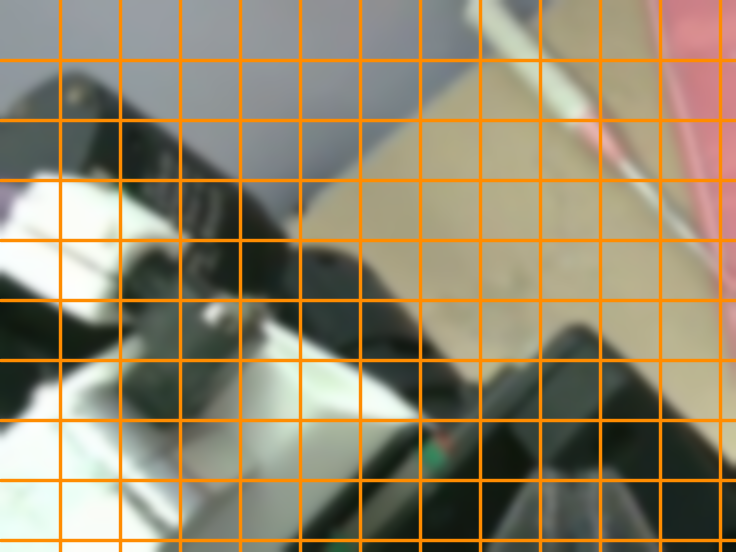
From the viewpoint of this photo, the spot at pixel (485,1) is 83 centimeters away.
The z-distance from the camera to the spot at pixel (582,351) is 18 centimeters.
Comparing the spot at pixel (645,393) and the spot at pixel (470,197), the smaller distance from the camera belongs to the spot at pixel (645,393).
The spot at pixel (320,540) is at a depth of 20 centimeters.
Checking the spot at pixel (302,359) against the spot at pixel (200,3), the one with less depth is the spot at pixel (302,359).
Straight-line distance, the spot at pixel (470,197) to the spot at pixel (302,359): 60 centimeters.
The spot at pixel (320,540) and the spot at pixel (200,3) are 64 centimeters apart.
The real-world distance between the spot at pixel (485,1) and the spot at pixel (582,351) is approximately 68 centimeters.
